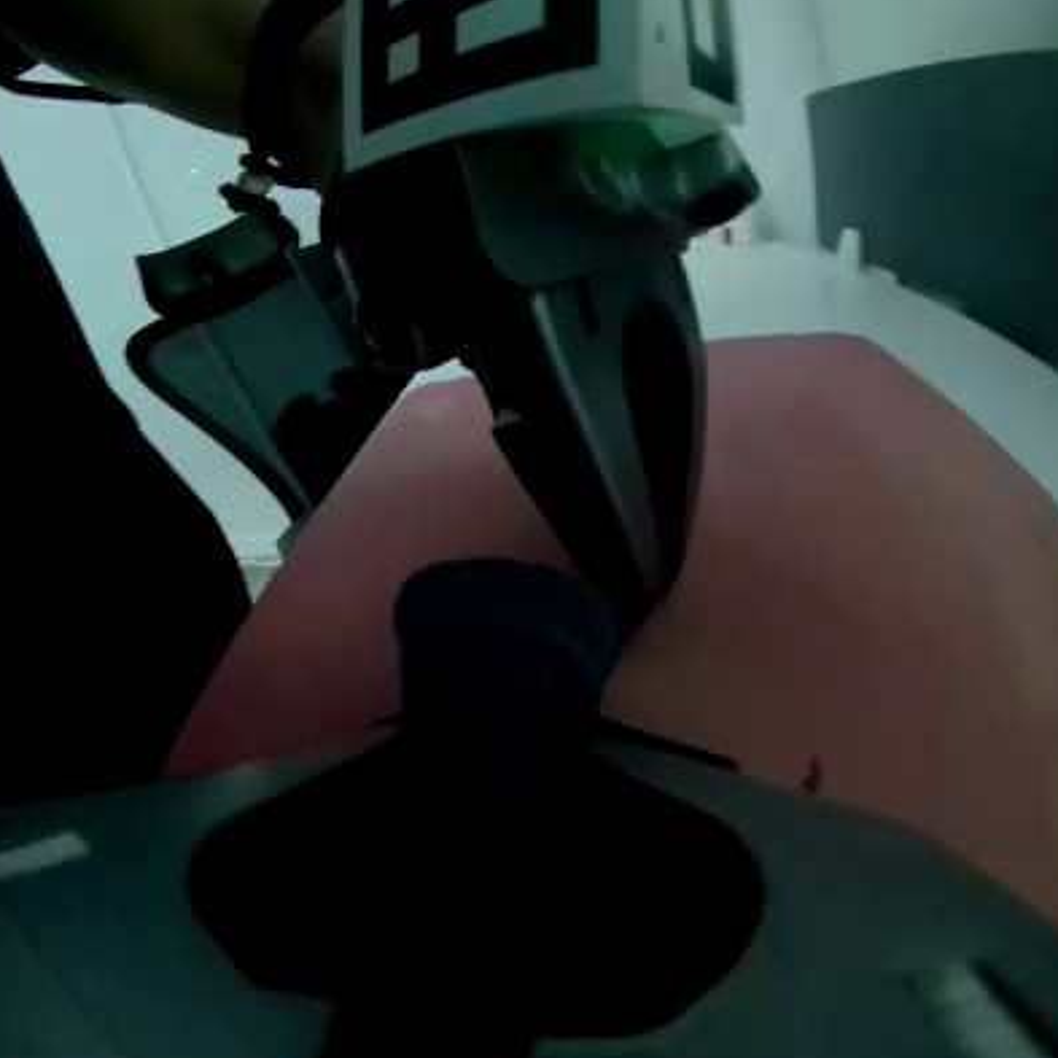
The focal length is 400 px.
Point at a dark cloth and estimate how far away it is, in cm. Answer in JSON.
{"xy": [494, 658], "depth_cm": 9.7}
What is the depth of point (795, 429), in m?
0.17
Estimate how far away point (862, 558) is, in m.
0.11
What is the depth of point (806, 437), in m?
0.16
